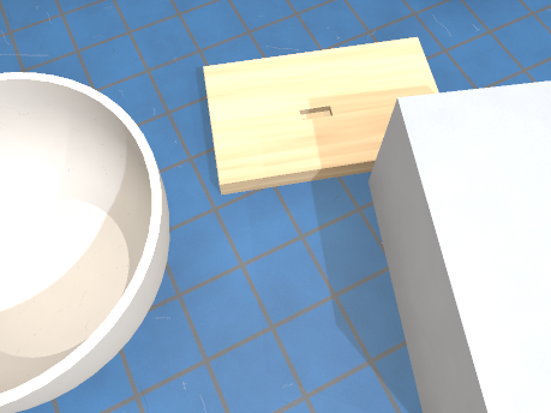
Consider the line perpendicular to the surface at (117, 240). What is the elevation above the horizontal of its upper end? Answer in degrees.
approximately 89°

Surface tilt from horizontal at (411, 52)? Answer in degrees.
approximately 0°

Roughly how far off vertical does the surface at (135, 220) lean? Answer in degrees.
approximately 39°

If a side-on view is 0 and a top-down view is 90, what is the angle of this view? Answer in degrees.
approximately 67°

